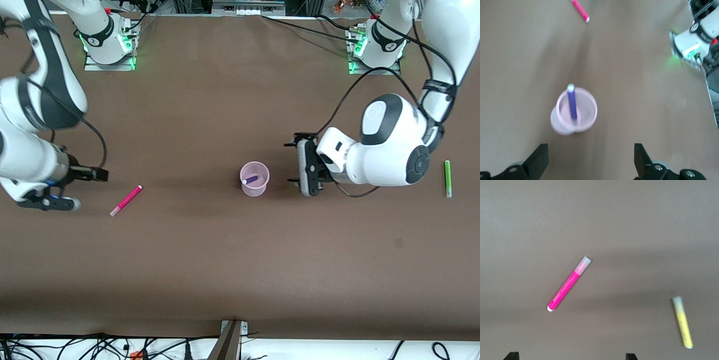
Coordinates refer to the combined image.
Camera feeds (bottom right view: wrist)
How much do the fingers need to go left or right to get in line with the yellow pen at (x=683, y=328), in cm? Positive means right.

23.0

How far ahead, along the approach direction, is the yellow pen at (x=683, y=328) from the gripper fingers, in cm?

23.1

